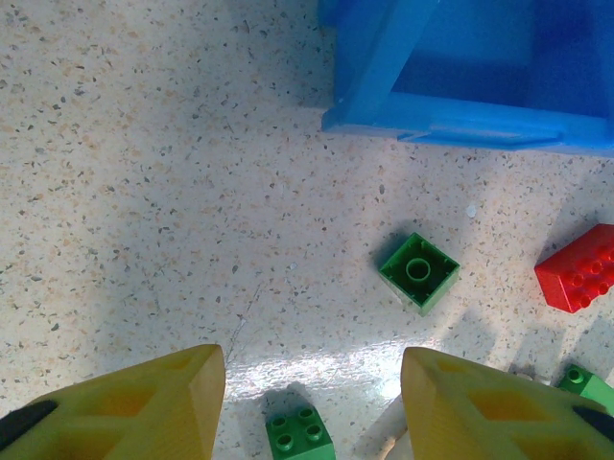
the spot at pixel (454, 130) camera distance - 6.8 inches
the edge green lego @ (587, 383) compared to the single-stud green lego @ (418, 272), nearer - The single-stud green lego
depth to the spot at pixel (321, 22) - 7.6 inches
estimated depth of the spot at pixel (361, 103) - 5.6 inches
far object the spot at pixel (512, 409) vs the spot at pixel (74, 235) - The spot at pixel (74, 235)
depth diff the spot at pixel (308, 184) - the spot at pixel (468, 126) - 1.6 inches
